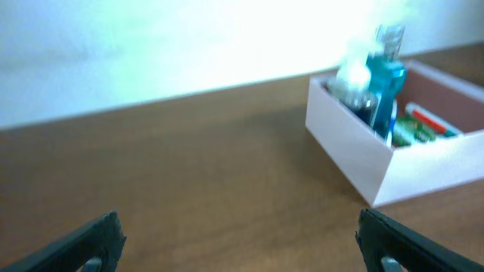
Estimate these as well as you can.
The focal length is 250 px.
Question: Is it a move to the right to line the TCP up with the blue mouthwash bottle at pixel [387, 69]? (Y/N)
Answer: Y.

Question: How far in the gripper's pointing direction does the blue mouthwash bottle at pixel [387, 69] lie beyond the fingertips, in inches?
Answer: 10.0

